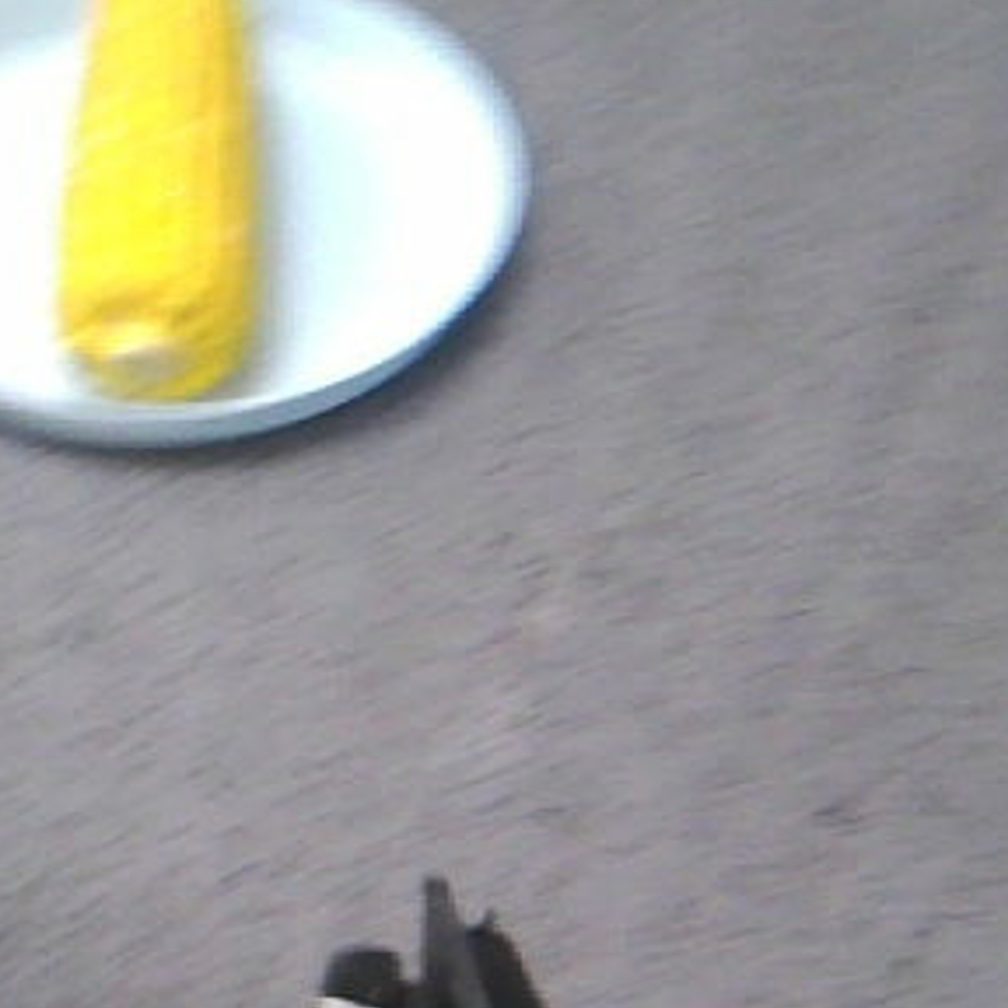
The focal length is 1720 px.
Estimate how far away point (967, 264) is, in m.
0.49
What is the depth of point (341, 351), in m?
0.44
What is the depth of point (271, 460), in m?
0.42
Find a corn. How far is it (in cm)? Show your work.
Location: (155, 225)
Opposite edges: (75, 140), (253, 140)
Size in pixels = 253 − 75 = 178 px
True size ≈ 4.5 cm
Distance = focal length × true size / size in pixels = 1720 × 4.5 / 178 = 43.5 cm
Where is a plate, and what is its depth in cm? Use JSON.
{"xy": [390, 134], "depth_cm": 49.8}
